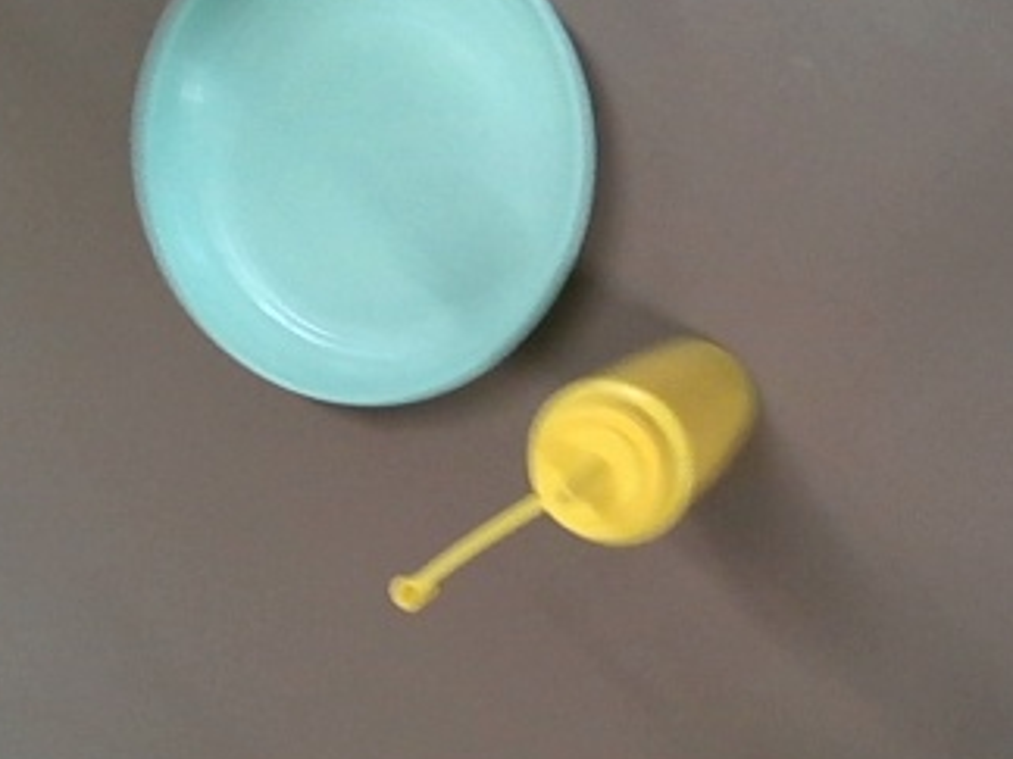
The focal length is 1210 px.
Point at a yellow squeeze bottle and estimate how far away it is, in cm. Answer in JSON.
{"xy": [626, 448], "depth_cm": 34.3}
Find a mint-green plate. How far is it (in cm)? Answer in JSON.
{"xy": [361, 98], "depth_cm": 49.6}
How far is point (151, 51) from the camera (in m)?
0.53
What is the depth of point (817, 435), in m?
0.47
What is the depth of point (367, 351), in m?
0.50
